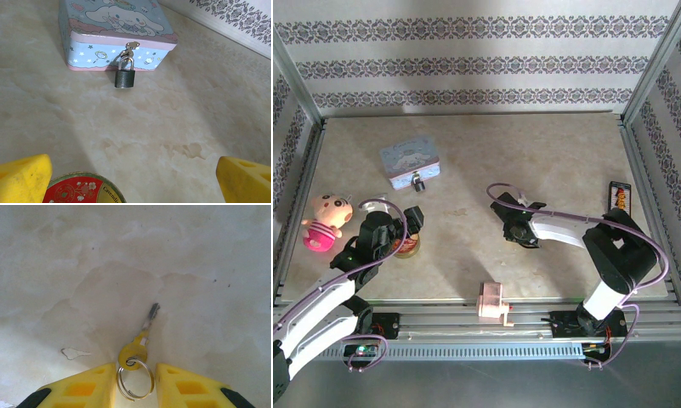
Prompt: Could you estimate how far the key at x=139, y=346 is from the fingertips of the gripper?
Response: The distance separating the key at x=139, y=346 from the fingertips is 0.6 in.

